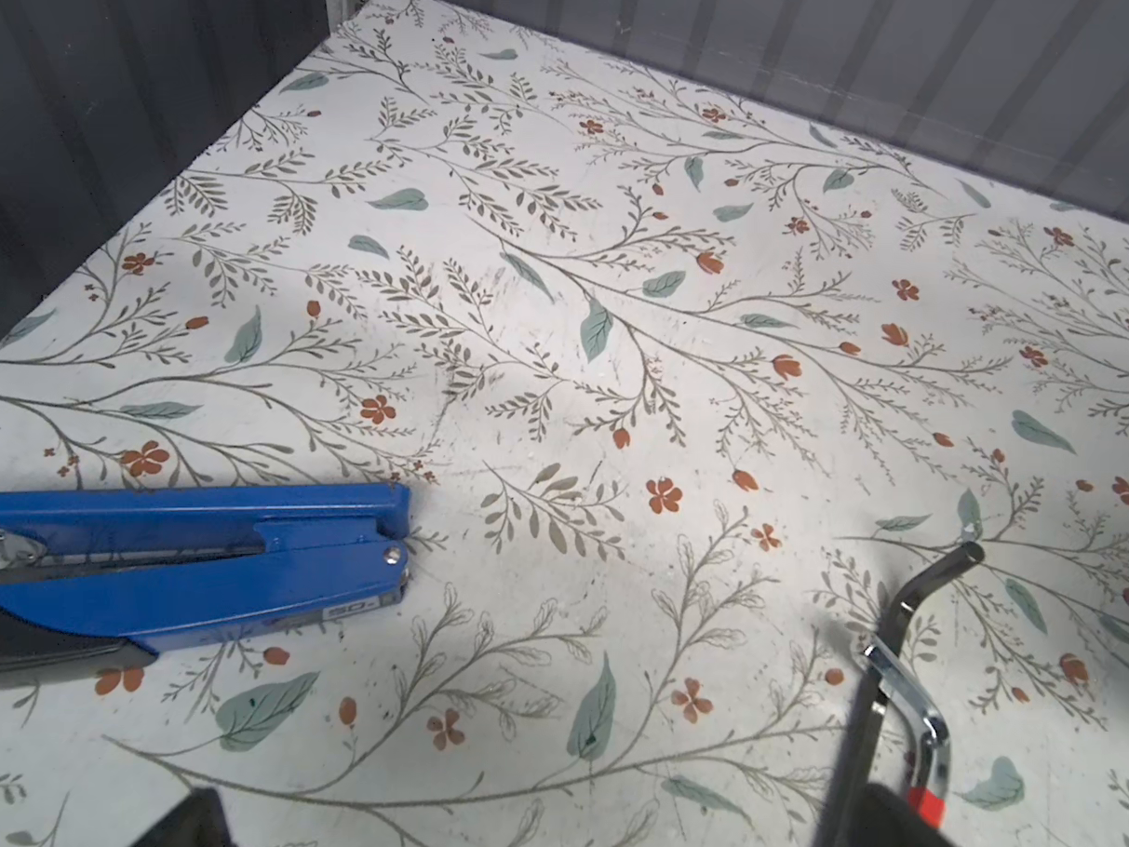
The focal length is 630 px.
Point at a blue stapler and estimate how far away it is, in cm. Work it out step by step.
Position in the image: (128, 573)
Opposite edges: (148, 491), (152, 660)
Span in pixels = √((152 - 148)² + (660 - 491)²) = 169 px
True span ≈ 5.2 cm
Depth = focal length · true span / span in pixels = 630 · 5.2 / 169 = 19.4 cm
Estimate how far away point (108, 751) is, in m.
0.20
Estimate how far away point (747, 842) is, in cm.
20.5
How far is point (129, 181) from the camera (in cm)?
37.1
